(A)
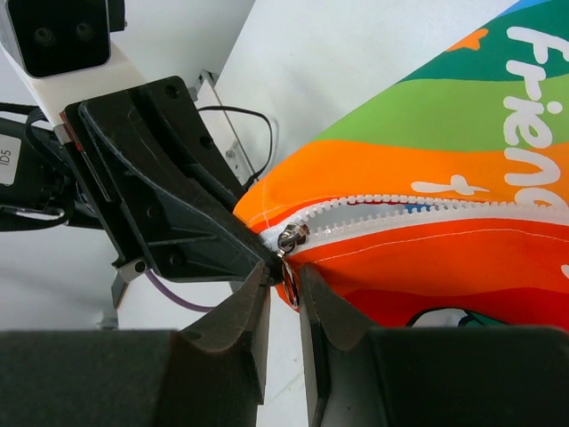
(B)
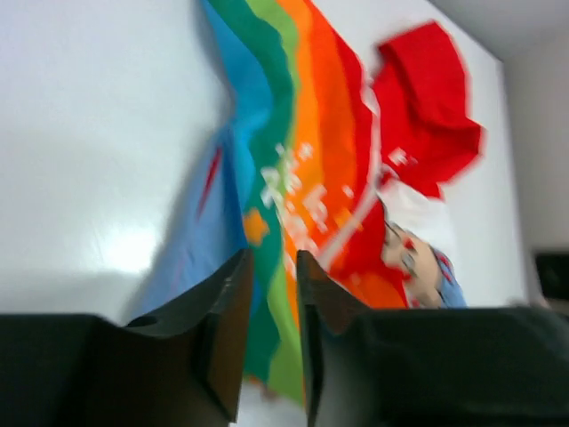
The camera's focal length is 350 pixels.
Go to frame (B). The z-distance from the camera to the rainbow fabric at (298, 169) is 32.9 centimeters.
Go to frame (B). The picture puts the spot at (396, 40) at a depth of 44.8 centimeters.
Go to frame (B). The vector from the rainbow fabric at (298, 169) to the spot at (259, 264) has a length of 11.3 centimeters.
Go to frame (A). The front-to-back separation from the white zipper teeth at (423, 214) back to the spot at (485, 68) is 2.0 centimeters.
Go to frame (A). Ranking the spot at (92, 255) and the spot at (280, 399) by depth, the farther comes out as the spot at (92, 255).
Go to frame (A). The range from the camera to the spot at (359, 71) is 34.8 centimeters.
